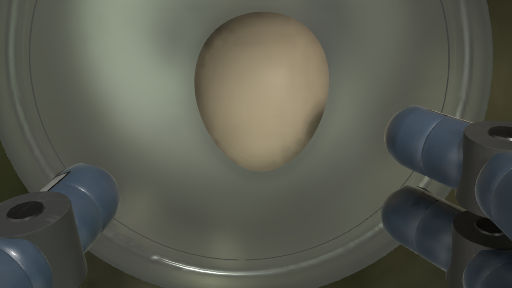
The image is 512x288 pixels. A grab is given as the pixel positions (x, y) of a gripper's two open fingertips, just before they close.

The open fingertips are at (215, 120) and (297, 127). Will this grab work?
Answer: No

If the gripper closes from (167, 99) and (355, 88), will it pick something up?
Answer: Yes

